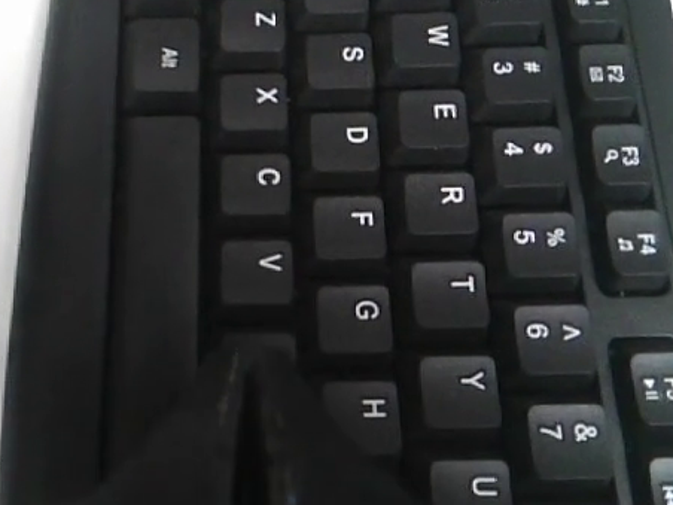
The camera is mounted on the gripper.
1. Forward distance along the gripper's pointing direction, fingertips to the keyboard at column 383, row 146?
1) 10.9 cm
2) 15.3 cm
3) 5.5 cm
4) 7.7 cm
3)
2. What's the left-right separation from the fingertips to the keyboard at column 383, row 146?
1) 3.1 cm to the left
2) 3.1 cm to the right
2)
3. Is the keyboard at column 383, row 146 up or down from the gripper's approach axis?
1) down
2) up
2)
